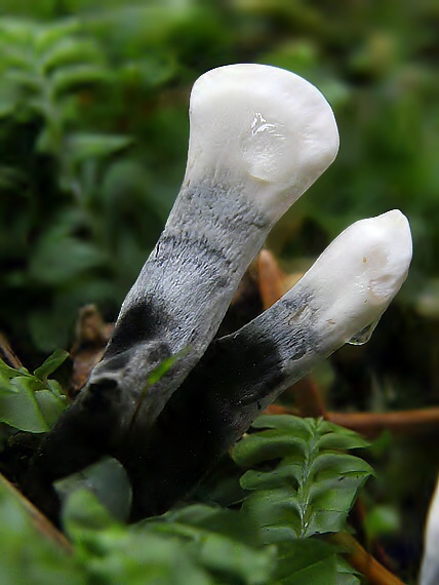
Where along the depth axis is the large fungus club @ <199, 286>, counting from the camera? Report lengths in centimeters. Somewhere near 5.5 cm.
What's the range from the camera to the surface at <213, 410>? Report lengths in centimeters. I'd estimate 5.5 cm.
How far from the camera would you say the surface at <146, 502> is? Report lengths in centimeters. Approximately 5.3 cm.
How far is the surface at <55, 470> from where the picture was taken? Report lengths in centimeters. About 5.1 cm.
Where along the depth axis is the surface at <90, 444>, counting from the camera? Report lengths in centimeters. 5.1 cm from the camera.
Taking depth into account, what's the distance between the large fungus club @ <199, 286> and the surface at <55, 470>? Report lengths in centimeters. Just about 1.1 cm.
Quick check: how far is the surface at <146, 502> from the surface at <90, 444>? Report lengths in centimeters. About 0.5 cm, straight-line.
